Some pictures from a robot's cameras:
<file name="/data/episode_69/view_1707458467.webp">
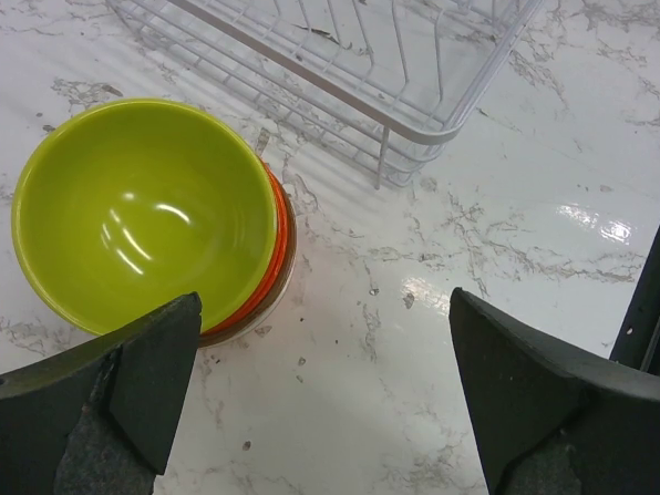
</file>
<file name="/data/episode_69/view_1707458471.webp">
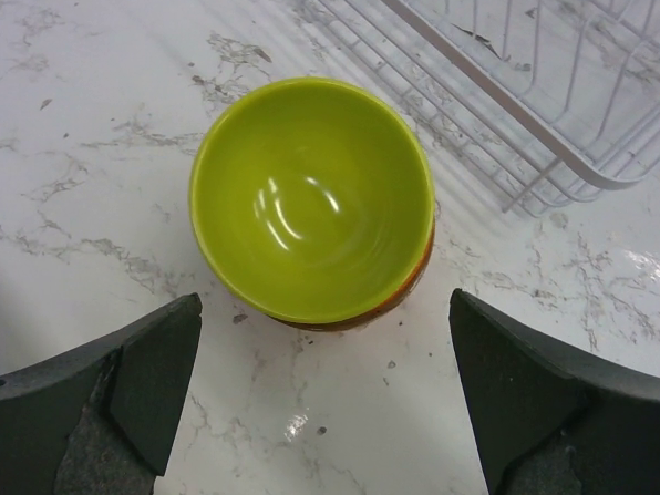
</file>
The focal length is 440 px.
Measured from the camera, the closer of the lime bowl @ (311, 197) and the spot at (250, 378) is the lime bowl @ (311, 197).
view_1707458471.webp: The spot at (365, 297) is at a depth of 203mm.
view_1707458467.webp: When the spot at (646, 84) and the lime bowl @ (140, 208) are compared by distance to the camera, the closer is the lime bowl @ (140, 208).
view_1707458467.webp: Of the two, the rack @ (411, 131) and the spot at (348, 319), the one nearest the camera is the rack @ (411, 131).
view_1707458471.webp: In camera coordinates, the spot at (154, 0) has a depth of 386mm.
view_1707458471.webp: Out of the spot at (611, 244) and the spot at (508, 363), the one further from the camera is the spot at (611, 244).
